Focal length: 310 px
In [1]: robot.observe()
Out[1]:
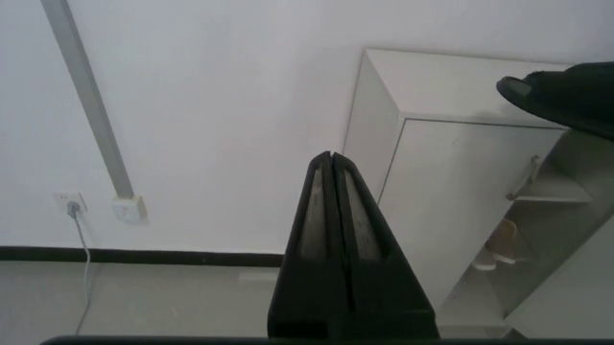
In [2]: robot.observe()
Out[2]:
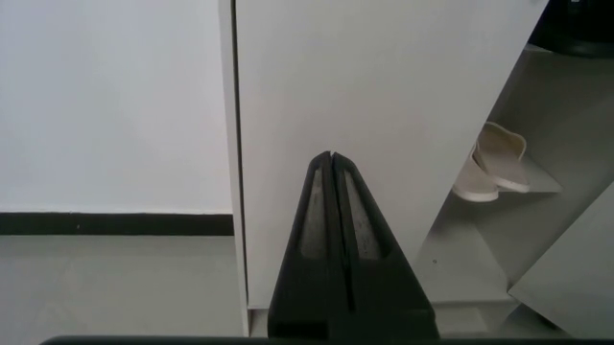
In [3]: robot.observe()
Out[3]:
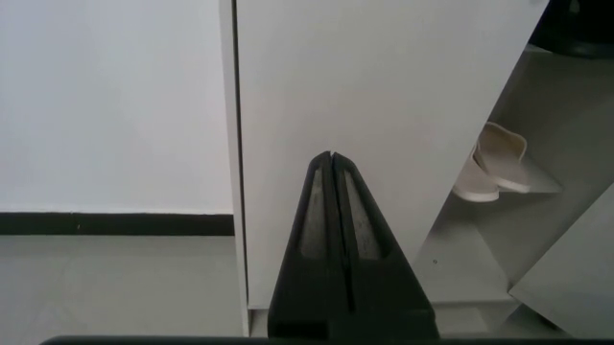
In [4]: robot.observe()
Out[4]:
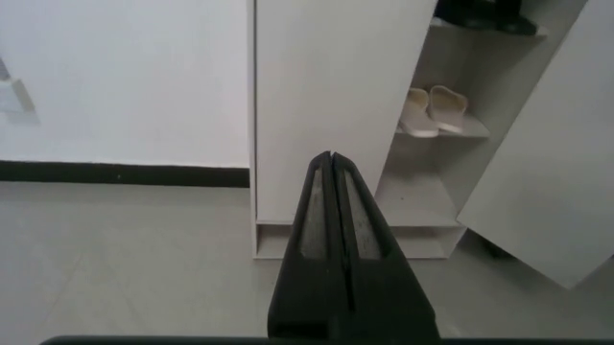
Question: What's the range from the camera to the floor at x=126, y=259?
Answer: approx. 55.7 centimetres

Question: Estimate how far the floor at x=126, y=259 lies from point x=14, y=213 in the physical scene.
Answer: approx. 26.2 centimetres

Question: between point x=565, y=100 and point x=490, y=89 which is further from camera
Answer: point x=490, y=89

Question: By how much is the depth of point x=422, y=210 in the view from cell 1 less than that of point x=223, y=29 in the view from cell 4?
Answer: 10.5 centimetres

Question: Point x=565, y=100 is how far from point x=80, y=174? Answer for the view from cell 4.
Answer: approx. 84.2 centimetres

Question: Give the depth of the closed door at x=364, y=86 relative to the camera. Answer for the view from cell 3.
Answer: approx. 19.3 centimetres

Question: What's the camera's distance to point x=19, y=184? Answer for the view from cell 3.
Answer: approx. 47.6 centimetres

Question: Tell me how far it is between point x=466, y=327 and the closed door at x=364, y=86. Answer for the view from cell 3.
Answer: approx. 45.8 centimetres

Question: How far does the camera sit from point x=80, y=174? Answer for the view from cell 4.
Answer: approx. 65.4 centimetres

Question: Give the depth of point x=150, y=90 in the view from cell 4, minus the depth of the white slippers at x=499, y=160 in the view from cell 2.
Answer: 20.1 centimetres

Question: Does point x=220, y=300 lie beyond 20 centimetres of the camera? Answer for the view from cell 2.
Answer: yes

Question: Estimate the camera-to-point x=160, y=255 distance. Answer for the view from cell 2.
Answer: approx. 52.2 centimetres

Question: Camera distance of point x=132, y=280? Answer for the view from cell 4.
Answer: approx. 53.1 centimetres

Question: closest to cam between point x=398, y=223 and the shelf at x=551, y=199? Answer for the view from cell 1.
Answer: point x=398, y=223

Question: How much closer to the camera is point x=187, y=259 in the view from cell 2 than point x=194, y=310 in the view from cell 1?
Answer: 19.8 centimetres

